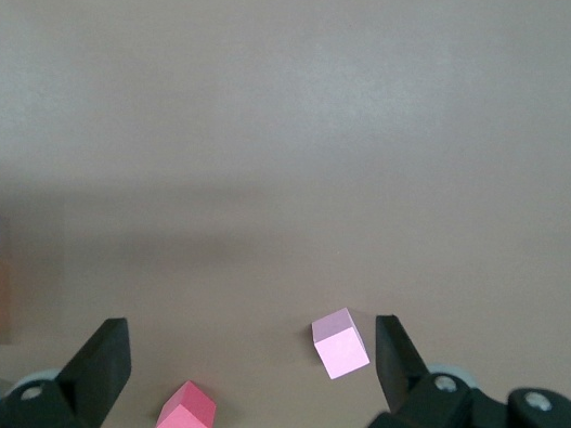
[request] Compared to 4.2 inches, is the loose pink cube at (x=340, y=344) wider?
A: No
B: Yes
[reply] A
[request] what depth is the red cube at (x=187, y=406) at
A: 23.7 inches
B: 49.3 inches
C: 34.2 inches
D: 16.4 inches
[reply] A
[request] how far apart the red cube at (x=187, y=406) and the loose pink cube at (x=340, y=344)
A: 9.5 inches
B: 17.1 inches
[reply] A
